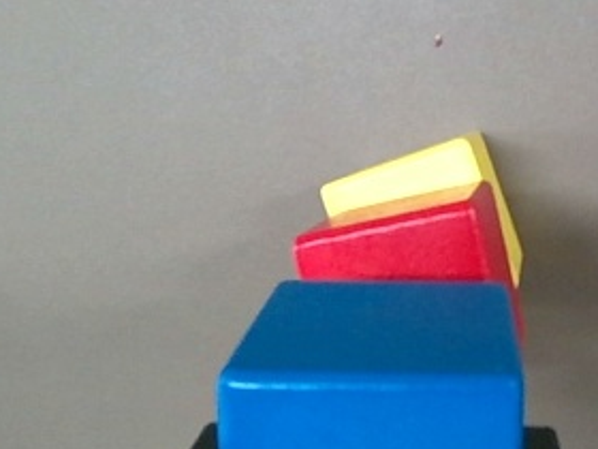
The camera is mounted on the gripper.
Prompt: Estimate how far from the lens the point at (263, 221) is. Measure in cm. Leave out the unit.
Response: 32.6

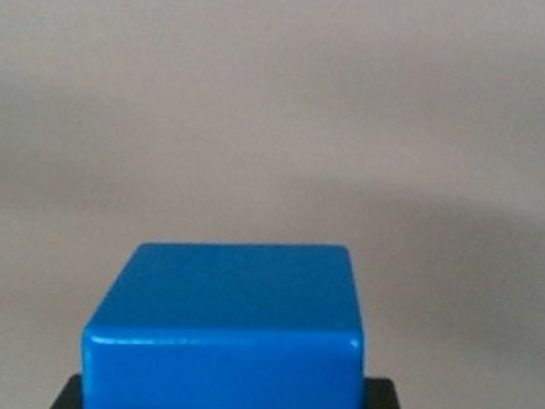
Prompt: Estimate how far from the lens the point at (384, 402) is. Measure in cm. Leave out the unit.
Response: 14.7

